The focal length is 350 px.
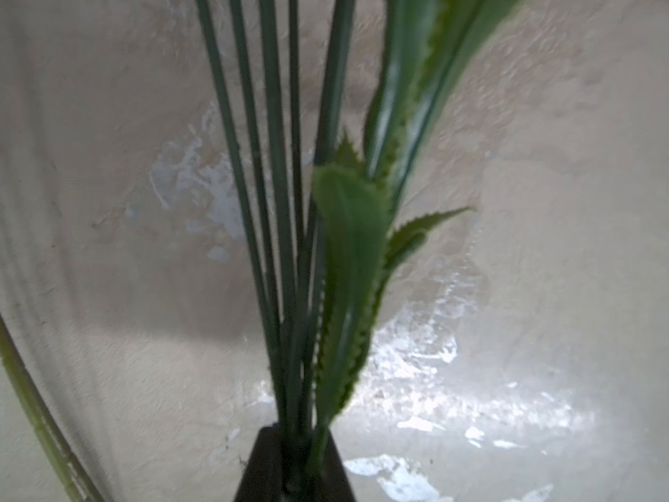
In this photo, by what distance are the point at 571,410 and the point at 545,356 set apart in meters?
0.021

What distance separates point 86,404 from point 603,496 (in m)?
0.193

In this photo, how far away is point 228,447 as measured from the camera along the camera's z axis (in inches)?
5.24

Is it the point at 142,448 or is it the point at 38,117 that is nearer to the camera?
the point at 38,117

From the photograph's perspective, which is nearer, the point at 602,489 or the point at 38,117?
the point at 38,117

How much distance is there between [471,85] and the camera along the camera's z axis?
0.366 ft

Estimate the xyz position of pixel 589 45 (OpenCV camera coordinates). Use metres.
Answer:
(0.073, -0.056, 0.111)

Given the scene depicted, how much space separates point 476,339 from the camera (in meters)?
0.127

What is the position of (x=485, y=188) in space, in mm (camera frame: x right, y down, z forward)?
(47, -19, 117)

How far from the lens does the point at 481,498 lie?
0.138 meters

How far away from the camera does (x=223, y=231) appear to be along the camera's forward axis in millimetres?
118

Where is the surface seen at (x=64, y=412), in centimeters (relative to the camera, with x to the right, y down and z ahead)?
(-10.8, 6.0, 13.0)

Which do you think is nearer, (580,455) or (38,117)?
(38,117)

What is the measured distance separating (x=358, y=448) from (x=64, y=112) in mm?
153

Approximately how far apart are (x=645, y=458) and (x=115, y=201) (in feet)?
0.659

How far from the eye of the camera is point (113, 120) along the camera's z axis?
110 millimetres

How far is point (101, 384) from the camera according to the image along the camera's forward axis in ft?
0.419

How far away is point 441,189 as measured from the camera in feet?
0.384

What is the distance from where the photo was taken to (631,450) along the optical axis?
13.5cm

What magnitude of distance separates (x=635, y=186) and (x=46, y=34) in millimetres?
193

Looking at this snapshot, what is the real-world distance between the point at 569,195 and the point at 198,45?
12.4 cm
